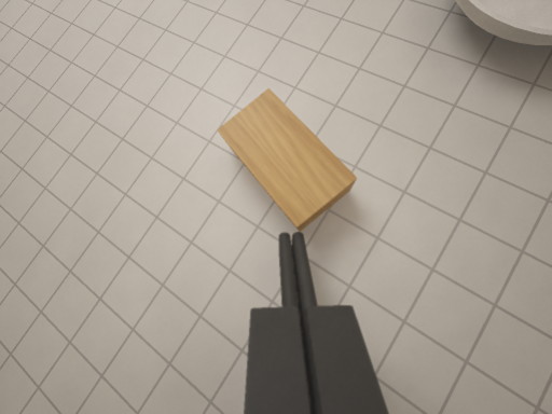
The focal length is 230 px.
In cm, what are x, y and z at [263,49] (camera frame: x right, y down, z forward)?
(-0.9, -10.9, 15.8)

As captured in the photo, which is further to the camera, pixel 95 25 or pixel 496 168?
pixel 95 25

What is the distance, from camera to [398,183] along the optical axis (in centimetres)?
12.5

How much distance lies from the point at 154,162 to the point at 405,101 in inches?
6.37

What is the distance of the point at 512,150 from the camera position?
0.393 feet

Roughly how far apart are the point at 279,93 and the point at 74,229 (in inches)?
6.39

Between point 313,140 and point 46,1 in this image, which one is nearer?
point 313,140

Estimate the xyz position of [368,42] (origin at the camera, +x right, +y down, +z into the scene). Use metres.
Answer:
(0.059, -0.105, 0.146)

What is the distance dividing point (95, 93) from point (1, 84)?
0.317ft

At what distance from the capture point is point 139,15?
18.4 cm

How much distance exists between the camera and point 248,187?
0.454 feet

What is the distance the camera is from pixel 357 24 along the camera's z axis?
15.1cm

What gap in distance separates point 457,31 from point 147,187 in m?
0.216

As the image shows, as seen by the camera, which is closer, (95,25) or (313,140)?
(313,140)

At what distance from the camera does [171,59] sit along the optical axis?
169mm

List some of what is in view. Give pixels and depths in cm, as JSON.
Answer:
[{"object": "block", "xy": [287, 159], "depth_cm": 11.4}]

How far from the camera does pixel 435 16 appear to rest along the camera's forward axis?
143 mm

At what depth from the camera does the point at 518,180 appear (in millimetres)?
116
